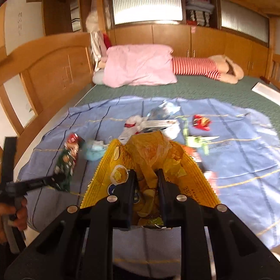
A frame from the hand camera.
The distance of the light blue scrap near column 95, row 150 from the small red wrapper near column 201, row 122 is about 36cm.
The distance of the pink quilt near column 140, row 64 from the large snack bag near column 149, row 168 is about 86cm.
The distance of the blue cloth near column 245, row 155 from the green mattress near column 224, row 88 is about 61cm.
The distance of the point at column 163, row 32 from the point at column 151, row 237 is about 148cm.
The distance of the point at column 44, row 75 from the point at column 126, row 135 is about 55cm.
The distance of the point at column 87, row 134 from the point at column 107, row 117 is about 12cm.
